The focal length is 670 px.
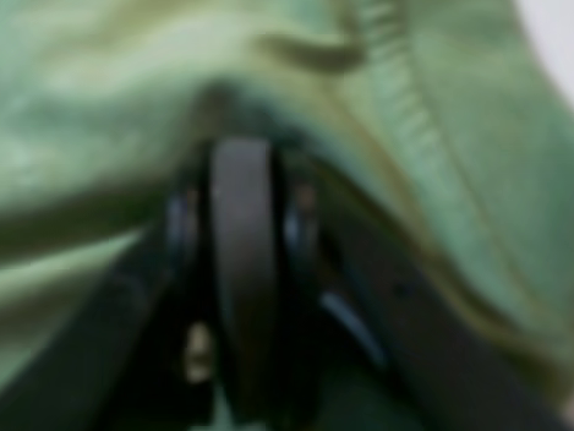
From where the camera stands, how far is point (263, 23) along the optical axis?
0.389 feet

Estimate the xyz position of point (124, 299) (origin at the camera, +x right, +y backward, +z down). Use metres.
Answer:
(-0.020, -0.083, 0.011)

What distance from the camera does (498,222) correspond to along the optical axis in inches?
4.26

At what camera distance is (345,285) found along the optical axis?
88 mm

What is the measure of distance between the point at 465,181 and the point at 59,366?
69 millimetres

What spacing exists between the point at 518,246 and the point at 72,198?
0.074 metres

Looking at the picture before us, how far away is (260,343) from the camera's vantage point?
9.5cm

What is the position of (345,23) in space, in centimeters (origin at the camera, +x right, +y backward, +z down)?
(1.0, -11.7, -3.3)

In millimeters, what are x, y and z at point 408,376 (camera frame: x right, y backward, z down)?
(12, -69, 17)

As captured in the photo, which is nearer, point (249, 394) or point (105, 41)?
point (249, 394)

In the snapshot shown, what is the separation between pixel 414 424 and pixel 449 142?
55mm

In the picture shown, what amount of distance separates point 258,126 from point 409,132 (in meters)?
0.025

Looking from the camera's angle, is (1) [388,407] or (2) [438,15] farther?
(2) [438,15]

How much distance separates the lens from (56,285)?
0.114 meters

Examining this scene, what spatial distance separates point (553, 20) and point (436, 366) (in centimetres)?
7.7

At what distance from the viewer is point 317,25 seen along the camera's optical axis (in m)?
0.117

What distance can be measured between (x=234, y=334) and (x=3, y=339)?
0.047 m

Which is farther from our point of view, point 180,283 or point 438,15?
point 438,15

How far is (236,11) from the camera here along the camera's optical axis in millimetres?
121

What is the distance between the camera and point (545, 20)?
0.120 metres

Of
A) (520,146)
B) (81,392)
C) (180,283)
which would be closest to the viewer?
(81,392)

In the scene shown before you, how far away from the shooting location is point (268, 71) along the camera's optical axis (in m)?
0.115

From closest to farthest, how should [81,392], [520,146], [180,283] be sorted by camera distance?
[81,392] → [180,283] → [520,146]
